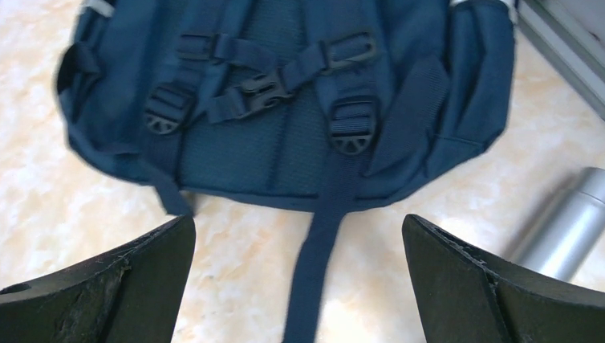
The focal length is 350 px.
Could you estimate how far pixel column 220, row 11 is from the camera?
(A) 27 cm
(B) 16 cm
A
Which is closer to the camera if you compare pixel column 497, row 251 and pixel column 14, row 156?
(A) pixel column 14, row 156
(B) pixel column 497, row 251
B
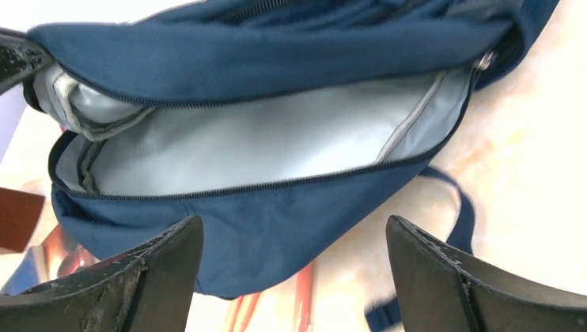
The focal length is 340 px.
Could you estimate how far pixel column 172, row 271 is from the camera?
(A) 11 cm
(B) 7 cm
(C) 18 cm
A
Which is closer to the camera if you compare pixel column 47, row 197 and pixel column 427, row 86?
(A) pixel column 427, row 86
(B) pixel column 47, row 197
A
